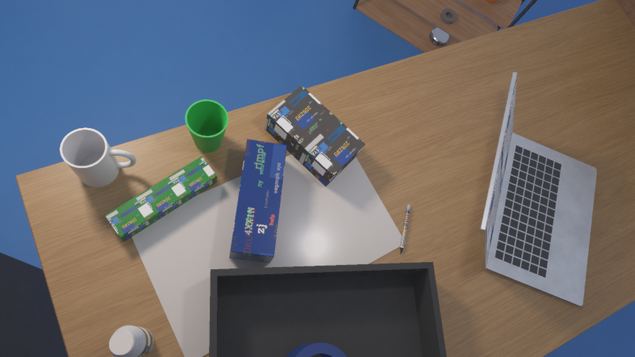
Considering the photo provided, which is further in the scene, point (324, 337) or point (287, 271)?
point (324, 337)

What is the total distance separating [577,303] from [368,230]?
0.442 meters

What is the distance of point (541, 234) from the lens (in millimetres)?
932

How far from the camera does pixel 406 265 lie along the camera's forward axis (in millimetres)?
784

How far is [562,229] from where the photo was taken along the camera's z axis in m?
0.948

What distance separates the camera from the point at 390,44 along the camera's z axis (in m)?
2.017

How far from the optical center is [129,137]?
1.641 metres

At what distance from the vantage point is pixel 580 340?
173.3 cm

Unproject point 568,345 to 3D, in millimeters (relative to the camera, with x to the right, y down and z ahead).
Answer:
(945, 630, 1716)

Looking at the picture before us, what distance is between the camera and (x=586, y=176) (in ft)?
3.297

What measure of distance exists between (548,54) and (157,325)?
1065 millimetres

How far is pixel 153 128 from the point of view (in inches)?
65.74

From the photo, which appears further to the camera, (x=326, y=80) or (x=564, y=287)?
(x=326, y=80)

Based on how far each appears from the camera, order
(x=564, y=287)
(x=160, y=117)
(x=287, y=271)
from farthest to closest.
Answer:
(x=160, y=117), (x=564, y=287), (x=287, y=271)

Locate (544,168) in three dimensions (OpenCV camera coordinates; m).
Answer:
(0.494, -0.022, 0.990)

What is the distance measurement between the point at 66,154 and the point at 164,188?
159 millimetres

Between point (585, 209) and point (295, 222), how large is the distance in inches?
24.71
